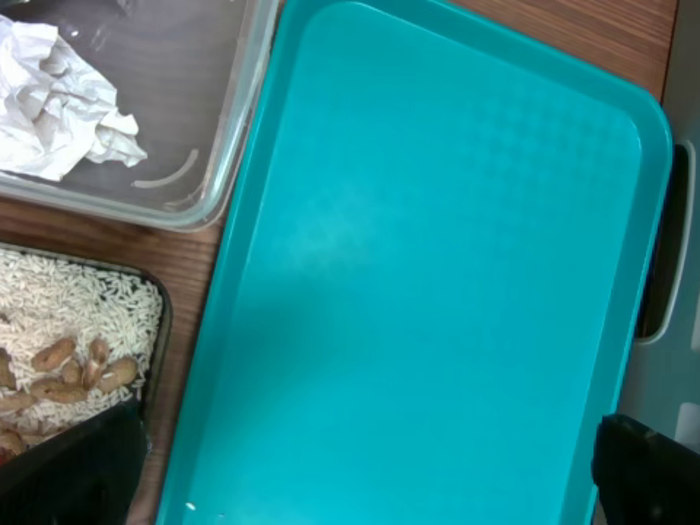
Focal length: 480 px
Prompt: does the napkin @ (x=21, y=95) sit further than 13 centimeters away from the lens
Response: Yes

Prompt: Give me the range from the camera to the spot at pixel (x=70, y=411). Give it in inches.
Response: 10.3 inches

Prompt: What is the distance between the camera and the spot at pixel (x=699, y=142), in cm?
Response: 33.2 centimeters

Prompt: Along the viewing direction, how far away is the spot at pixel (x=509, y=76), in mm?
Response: 326 millimeters

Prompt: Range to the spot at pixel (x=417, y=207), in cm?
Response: 31.4 centimeters

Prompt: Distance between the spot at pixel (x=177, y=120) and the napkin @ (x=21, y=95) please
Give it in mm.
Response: 74 millimeters

